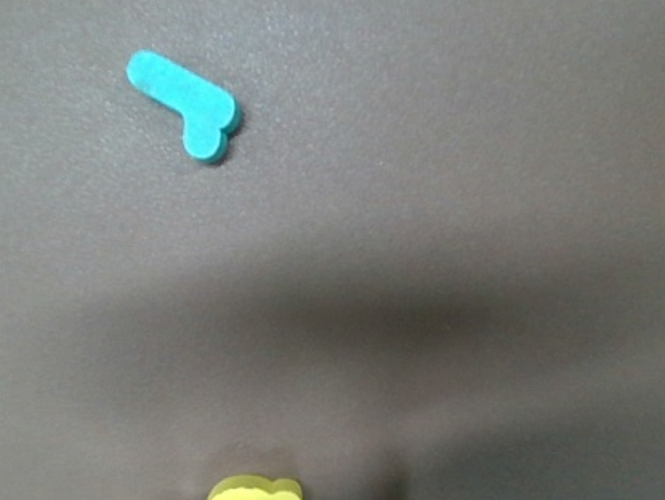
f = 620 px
Can you tell how far the point at (24, 71) is from the camera in cm? Leave out the unit.
Answer:
14.4
What's the depth of the point at (234, 492) in this frame in cm? Leave out the unit.
Answer:
14.7
Tell me how far into the scene the point at (640, 204) sits, measured from the camera. I need it in cm. Leave out the unit.
Answer:
15.1
Guess how far the point at (366, 306) is from the lens. I need it in cm. Leave out the unit.
Answer:
15.0
Depth estimate for the point at (468, 443), please. I need it in cm. Leave out the unit.
Answer:
15.3
What's the camera depth reading for the point at (260, 438) in cm? Leave out the unit.
Answer:
15.1
Distance of the point at (553, 370) from the lens in cm? Leave out the unit.
Answer:
15.3
